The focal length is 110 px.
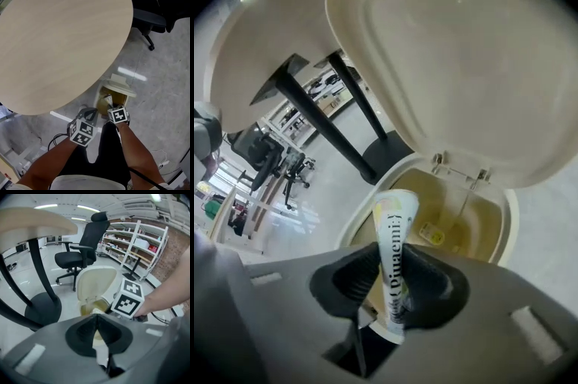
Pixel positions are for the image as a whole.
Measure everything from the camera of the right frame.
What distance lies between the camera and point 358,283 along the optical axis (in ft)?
0.232

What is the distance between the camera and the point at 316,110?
13.47 inches

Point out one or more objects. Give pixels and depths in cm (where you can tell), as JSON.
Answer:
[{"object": "flattened white can", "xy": [389, 218], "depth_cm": 10.6}, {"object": "yellow sticker", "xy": [433, 234]}, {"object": "cream trash bin", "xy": [509, 226]}]

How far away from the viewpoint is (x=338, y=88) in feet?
5.872

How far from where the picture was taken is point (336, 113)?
6.563 ft

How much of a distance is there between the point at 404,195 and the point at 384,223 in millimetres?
33

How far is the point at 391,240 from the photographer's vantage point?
101 millimetres

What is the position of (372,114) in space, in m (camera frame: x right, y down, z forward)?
(-0.102, -0.545, 0.698)

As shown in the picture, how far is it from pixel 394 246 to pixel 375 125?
2.871 ft

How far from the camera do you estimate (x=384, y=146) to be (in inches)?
32.92

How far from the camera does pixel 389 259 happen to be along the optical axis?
0.324ft

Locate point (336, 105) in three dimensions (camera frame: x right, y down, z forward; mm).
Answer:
(-1069, -1792, 1930)

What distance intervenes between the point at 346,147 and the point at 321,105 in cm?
225.0
